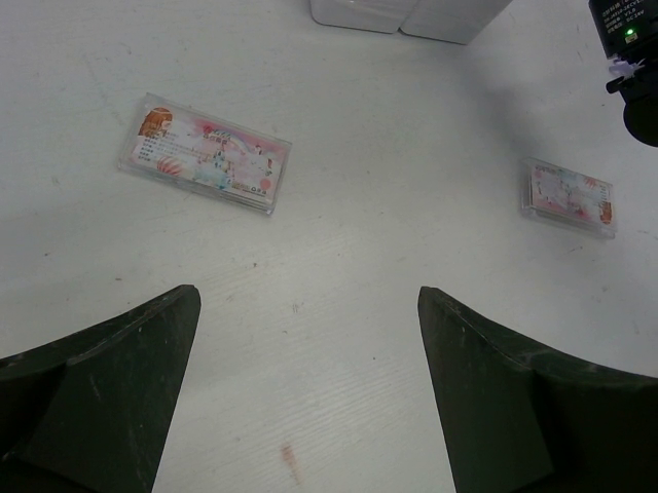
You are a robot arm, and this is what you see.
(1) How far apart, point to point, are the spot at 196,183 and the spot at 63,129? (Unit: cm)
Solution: 10.2cm
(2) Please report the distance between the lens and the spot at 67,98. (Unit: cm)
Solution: 29.4cm
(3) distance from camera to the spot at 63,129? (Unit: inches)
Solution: 11.3in
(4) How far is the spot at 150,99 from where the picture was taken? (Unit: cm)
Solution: 31.1cm
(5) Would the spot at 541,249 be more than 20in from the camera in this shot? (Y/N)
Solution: N
